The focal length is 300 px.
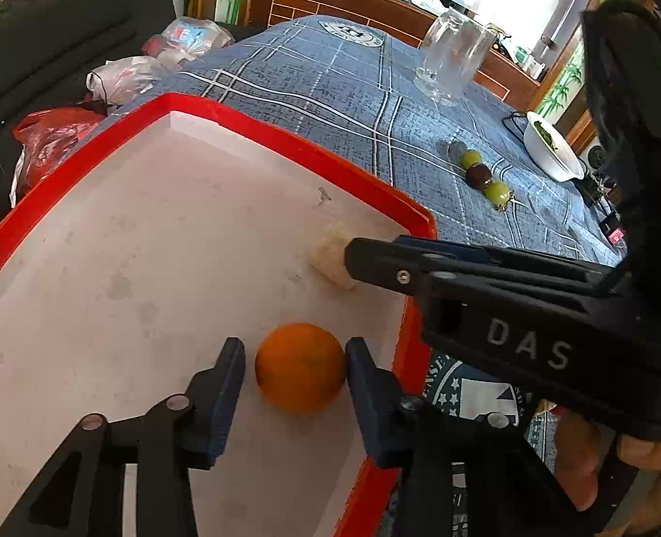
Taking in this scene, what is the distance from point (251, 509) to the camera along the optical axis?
0.088m

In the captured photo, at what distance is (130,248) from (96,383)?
0.223ft

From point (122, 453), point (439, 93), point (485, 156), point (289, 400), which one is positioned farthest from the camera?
point (439, 93)

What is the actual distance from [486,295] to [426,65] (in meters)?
0.425

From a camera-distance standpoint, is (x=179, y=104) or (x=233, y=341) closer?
(x=233, y=341)

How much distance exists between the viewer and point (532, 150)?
0.393m

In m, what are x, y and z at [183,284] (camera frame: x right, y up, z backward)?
(-0.068, -0.007, -0.127)

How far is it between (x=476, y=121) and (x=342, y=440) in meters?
0.463

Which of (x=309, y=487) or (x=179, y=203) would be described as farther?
(x=179, y=203)

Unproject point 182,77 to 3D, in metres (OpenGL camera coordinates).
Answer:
(-0.122, 0.166, -0.196)

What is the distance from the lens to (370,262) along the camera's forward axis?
0.393 feet

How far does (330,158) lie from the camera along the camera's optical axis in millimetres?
171

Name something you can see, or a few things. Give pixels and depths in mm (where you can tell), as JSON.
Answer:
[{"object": "white bowl", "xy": [552, 151]}, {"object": "orange", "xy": [299, 366], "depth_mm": 99}, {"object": "red-rimmed tray", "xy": [69, 166], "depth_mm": 105}]

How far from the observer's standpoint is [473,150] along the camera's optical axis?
280mm

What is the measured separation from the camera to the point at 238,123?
16.7 cm

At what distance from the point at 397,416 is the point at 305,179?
149mm

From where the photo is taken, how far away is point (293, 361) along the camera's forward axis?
0.324 ft

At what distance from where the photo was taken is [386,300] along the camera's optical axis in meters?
0.163
